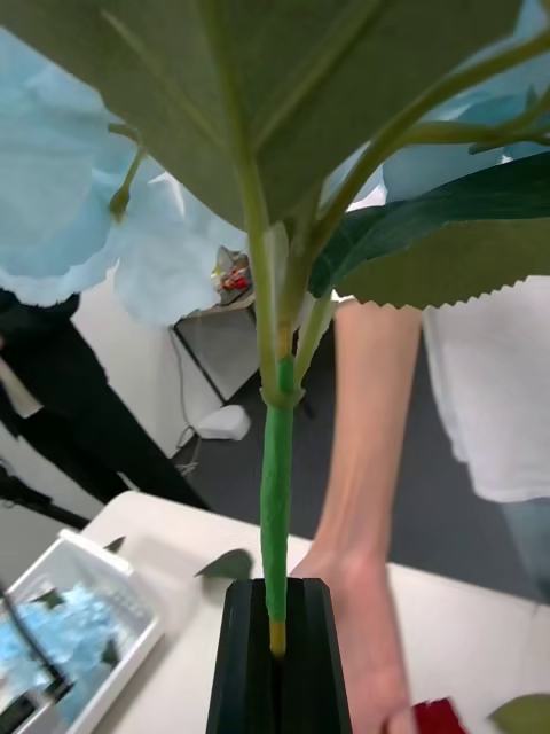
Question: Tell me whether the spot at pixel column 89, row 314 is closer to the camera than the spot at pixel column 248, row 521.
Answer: No.

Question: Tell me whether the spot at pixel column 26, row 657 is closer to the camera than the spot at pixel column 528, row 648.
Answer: No.

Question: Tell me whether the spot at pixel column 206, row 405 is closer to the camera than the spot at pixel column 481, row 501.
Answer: No.

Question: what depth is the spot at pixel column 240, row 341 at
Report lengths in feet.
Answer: 9.6

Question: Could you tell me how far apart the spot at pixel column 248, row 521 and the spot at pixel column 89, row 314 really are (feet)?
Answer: 4.1

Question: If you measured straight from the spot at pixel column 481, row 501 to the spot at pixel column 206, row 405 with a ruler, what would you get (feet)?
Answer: 5.7

